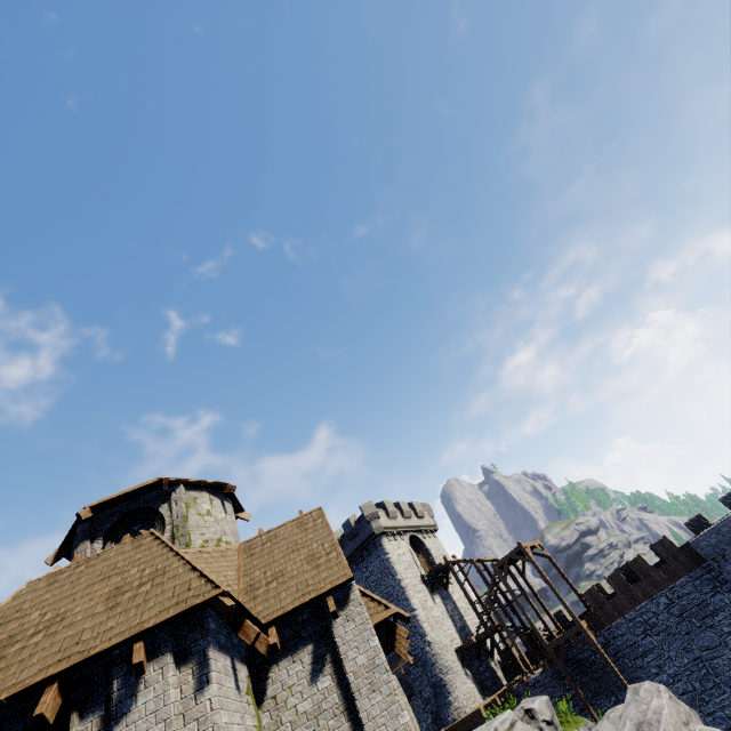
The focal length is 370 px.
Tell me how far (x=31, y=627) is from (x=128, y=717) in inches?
134

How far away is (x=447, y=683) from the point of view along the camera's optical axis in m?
27.4

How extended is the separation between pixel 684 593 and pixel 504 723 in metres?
27.0

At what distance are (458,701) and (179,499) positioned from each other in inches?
1076

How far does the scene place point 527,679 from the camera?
87.0 feet

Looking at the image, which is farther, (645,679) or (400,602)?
(400,602)

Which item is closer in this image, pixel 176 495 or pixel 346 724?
pixel 346 724

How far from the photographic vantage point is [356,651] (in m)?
8.90

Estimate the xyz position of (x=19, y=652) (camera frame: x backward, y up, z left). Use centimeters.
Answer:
(-696, -547, 658)

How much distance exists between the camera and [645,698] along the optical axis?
4836 mm

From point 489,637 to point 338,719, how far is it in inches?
1134

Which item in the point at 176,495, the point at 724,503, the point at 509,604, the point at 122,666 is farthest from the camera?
the point at 509,604

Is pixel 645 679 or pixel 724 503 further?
pixel 724 503

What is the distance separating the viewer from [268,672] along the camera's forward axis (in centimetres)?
886

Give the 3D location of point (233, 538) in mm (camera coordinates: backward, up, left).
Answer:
(-13672, -6473, 4935)

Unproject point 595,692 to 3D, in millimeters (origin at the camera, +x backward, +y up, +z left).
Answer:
(-24250, -21711, -15270)

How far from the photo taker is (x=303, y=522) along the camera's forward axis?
12.7 meters

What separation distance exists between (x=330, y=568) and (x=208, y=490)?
639cm

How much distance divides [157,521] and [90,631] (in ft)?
19.5

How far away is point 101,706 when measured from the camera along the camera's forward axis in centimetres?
630

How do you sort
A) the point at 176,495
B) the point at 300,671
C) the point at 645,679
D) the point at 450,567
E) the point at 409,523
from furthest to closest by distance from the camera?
the point at 409,523 > the point at 450,567 > the point at 645,679 > the point at 176,495 > the point at 300,671

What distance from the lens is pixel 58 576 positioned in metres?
9.12

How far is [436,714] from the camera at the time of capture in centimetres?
2745
